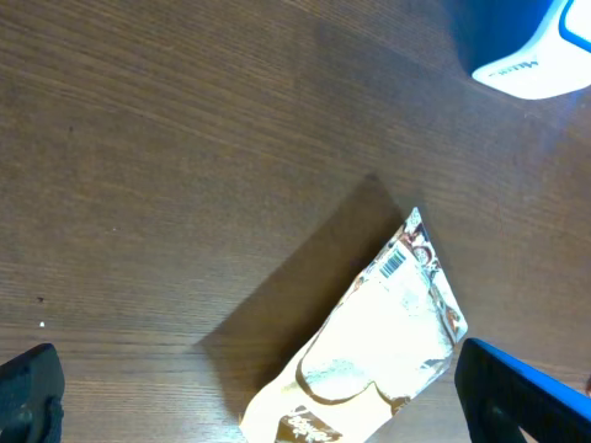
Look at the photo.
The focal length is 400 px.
Query: Please indicate whether the gripper jaws are to the right or left of the barcode label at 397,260 in the image.
Result: left
Query: which way to slide the snack bag at 377,355 so it lines up with the gripper, left or right in the photo?
Result: left
Query: Tell me whether the barcode label needs to go down or up in the image to reach the snack bag at 377,355.
Result: down
Query: With a forward move of 30 centimetres, do the fingertips end up short of where they'd be level with the snack bag at 377,355? Yes or no?
Result: no
